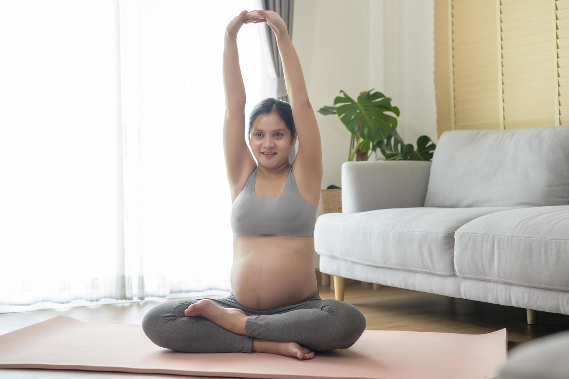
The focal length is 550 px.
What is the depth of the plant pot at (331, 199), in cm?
361.5
